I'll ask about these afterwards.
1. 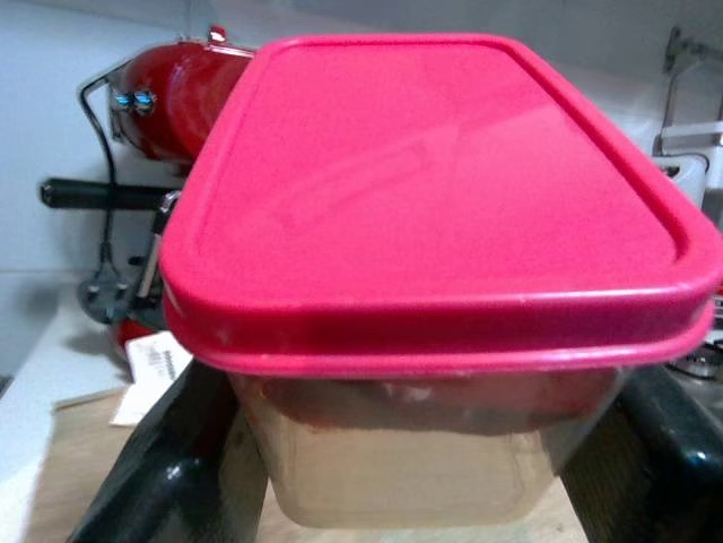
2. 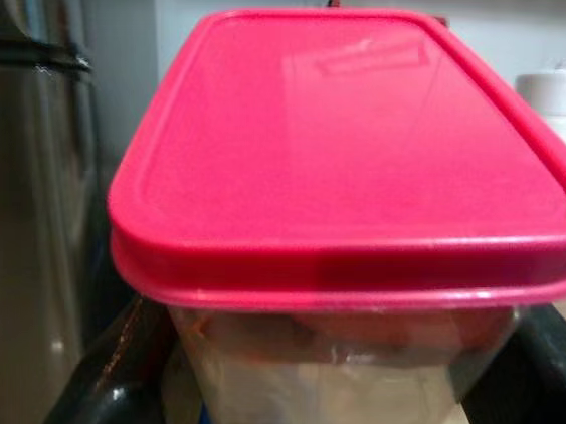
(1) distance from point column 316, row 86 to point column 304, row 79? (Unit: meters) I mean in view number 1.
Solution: 0.004 m
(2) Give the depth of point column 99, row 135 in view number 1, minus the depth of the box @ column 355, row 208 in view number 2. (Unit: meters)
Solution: 0.370 m
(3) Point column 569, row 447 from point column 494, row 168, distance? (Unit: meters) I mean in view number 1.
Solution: 0.043 m
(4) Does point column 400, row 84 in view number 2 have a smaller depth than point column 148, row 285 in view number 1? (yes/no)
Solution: Yes
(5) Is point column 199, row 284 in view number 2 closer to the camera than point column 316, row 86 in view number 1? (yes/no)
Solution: Yes
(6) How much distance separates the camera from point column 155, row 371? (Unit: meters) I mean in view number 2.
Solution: 0.061 m
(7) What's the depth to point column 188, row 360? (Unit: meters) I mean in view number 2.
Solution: 0.067 m
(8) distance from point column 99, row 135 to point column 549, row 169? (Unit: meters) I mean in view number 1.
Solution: 0.463 m
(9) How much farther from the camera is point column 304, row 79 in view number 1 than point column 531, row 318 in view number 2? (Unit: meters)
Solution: 0.024 m
